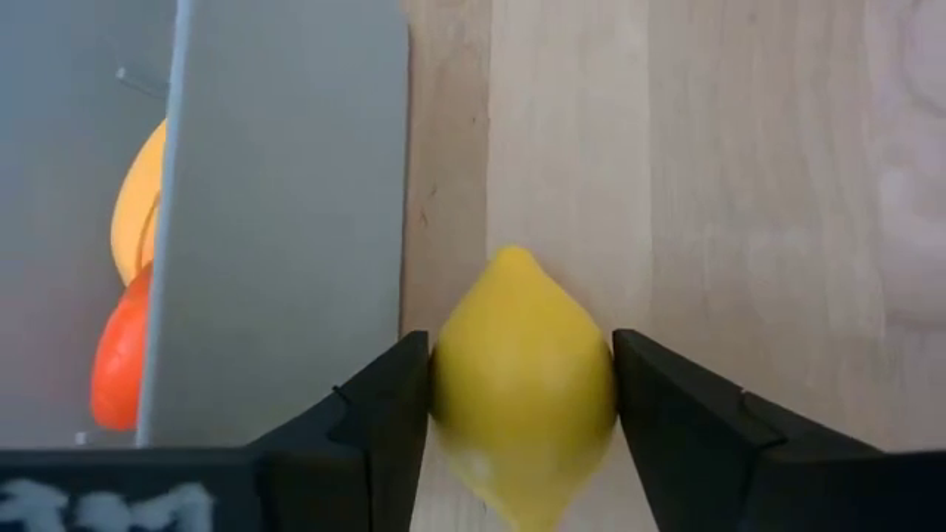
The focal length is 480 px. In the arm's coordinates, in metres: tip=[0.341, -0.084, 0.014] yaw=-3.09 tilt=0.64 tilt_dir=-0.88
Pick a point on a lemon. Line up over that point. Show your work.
Lemon: pixel (521, 379)
Where the gripper would land: (522, 350)
Gap right in the image ≈ 0.007 m
Gap up in the image ≈ -0.004 m
Image right, in the arm's axes = (cos(yaw), sin(yaw)) = (cos(-3.09), sin(-3.09)) = (-0.999, -0.052)
Image up, in the arm's axes = (-sin(yaw), cos(yaw)) = (0.052, -0.999)
Move = gap right × image right + gap up × image up = 0.007 × (-0.999, -0.052) + (-0.004) × (0.052, -0.999) = (-0.007, 0.004) m
New position = tip + move = (0.341, -0.084) + (-0.007, 0.004) = (0.334, -0.080) m
Length of the move = √((-0.007)² + 0.004²) = 0.008 m
Already lined up (within 0.02 m)? 0.008 < 0.02, so yes
